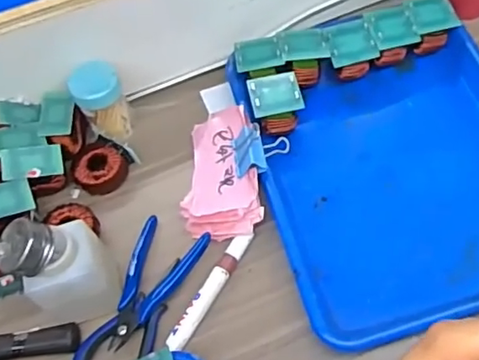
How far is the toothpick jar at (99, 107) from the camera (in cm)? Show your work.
Edge pixels: (84, 63), (123, 142)
Actual size ~ 8.6 cm
Apparent size = sqrt((123 - 84)**2 + (142 - 63)**2) = 88 px
Focal length ~ 560 px
Distance from the camera = focal length * actual size / apparent size = 560 * 8.6 / 88 = 54.7 cm
